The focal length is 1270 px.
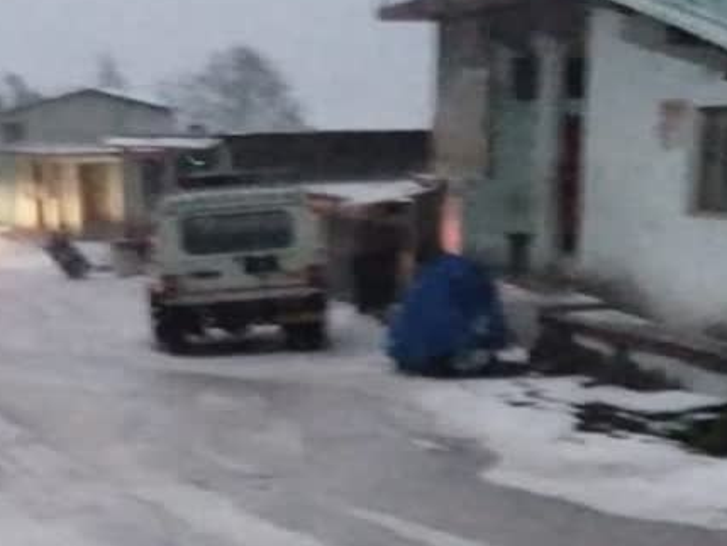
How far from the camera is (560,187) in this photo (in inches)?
653

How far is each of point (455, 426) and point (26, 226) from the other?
45.2m

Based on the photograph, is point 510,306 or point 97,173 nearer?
point 510,306

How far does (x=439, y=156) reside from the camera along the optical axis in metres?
19.9

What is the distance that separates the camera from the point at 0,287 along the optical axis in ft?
117

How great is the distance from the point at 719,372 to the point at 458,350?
353 centimetres

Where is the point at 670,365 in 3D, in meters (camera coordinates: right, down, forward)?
(2.94, 0.89, 12.51)

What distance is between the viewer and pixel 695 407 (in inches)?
421

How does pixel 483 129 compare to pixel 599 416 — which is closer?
pixel 599 416

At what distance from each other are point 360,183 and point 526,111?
14.3 m

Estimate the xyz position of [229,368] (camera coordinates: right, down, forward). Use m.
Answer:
(-1.77, 1.27, 16.75)

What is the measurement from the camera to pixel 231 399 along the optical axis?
13654mm

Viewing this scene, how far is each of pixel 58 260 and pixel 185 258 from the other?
816 inches

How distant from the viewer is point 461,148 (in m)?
19.0

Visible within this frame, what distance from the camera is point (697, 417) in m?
10.5

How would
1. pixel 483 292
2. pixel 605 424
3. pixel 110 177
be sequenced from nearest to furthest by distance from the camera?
1. pixel 605 424
2. pixel 483 292
3. pixel 110 177

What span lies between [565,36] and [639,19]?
233cm

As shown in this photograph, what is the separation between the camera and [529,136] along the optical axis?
17194 mm

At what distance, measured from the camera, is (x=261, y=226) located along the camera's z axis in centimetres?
1880

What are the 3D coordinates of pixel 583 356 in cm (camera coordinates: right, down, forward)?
(235, 90, 1385)

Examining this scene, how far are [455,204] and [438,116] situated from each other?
1.41 metres

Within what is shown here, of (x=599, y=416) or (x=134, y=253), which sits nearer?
(x=599, y=416)

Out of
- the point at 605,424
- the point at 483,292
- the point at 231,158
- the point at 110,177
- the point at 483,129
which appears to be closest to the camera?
the point at 605,424
